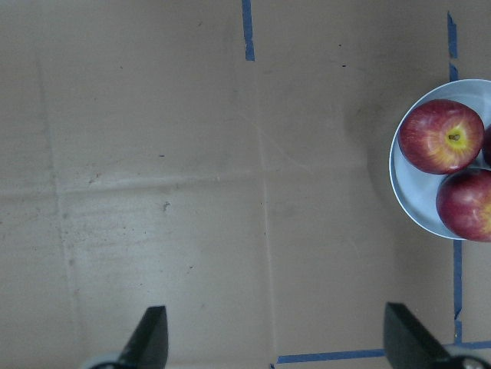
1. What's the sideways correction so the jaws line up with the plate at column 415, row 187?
Right 18.4 centimeters.
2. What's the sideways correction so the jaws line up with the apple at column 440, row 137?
Right 17.8 centimeters.
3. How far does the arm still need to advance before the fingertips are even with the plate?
About 26.2 centimeters.
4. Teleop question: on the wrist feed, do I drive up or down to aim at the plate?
Up.
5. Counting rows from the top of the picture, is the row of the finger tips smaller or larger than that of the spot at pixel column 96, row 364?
Smaller.
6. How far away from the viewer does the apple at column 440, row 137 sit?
About 35.1 centimeters.
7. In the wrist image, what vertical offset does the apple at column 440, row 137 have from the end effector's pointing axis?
Up 8.2 centimeters.
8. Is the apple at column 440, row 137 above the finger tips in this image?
Yes.
